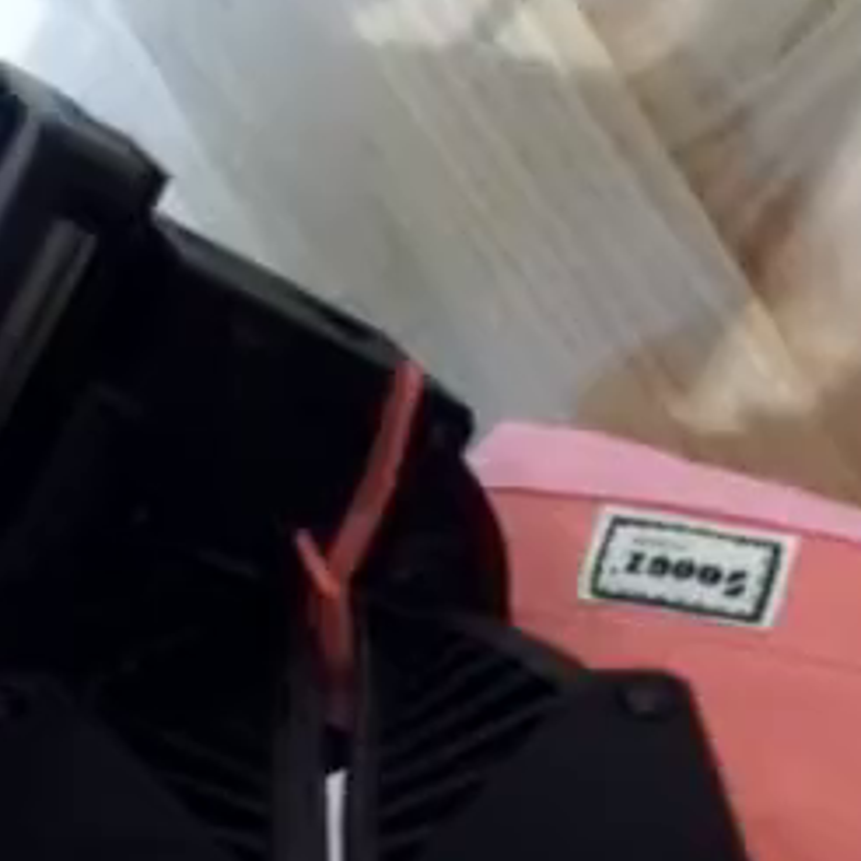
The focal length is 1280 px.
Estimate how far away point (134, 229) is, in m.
0.160
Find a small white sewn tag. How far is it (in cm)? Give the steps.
Position in the image: (691, 565)
Endpoints: (590, 550), (787, 582)
Span in the image = √((787 − 590)² + (582 − 550)²) = 200 px
Real span ≈ 3.5 cm
Depth = focal length × real span ÷ span in the image = 1280 × 3.5 ÷ 200 = 22.4 cm
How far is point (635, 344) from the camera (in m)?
0.272
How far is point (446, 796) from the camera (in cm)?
15.9
